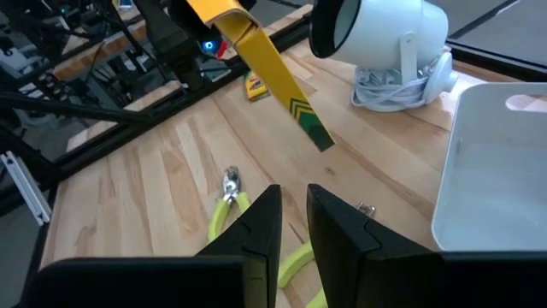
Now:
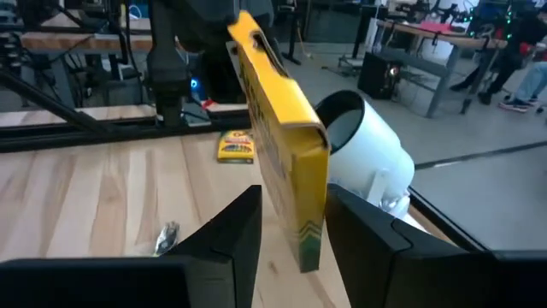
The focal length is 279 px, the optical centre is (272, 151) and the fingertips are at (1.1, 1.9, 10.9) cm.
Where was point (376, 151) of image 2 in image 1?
[386, 16]
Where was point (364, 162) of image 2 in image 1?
[380, 35]
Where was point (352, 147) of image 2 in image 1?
[360, 27]
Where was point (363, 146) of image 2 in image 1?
[369, 18]
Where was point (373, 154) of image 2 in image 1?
[385, 21]
